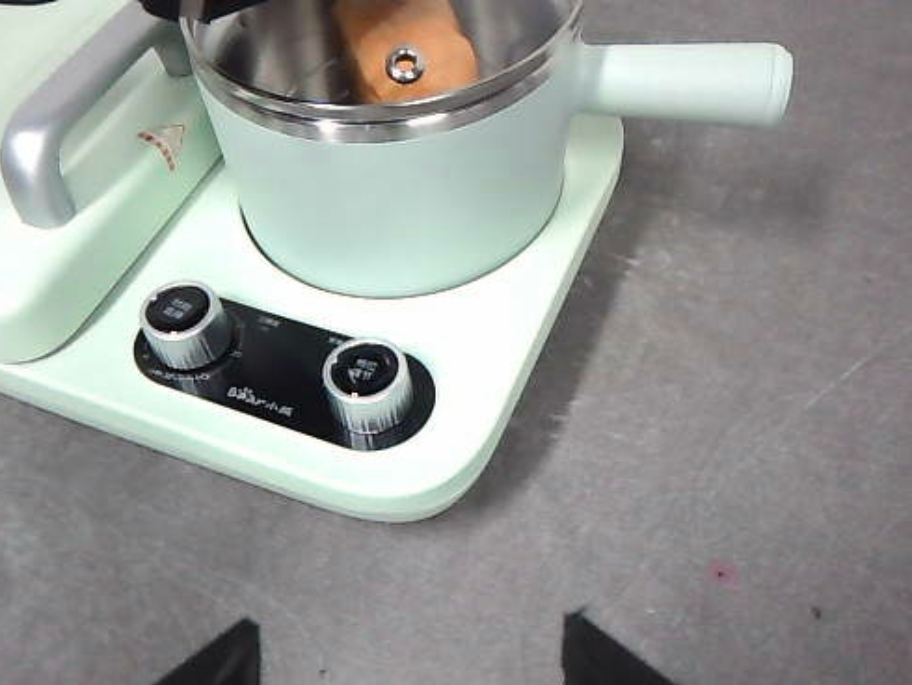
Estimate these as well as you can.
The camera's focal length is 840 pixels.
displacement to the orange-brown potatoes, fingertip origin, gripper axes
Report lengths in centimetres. 0.7 left; 9.9 up; 25.6 forward
